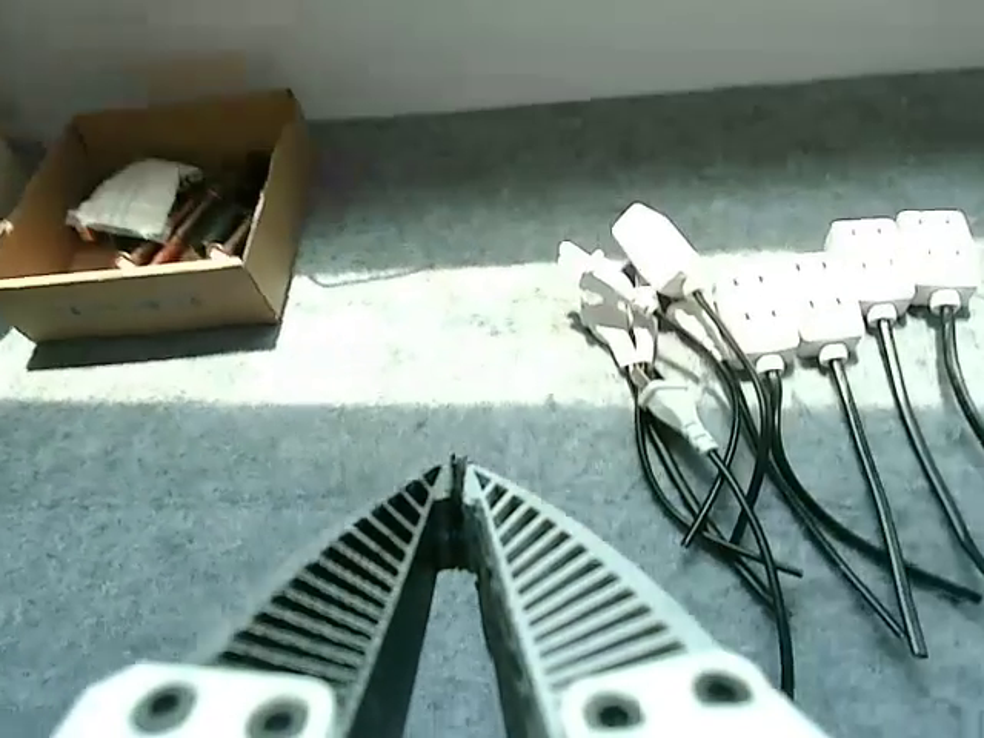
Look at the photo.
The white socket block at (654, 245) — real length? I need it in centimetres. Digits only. 4.3
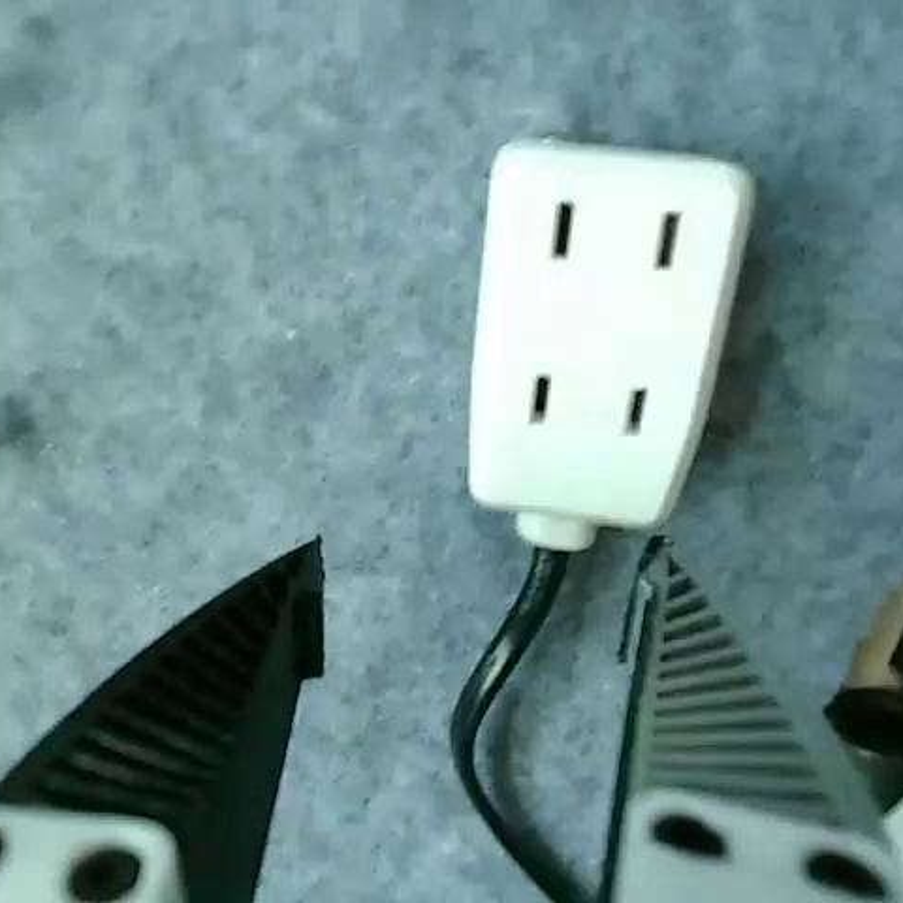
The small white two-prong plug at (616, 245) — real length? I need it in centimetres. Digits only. 5.4
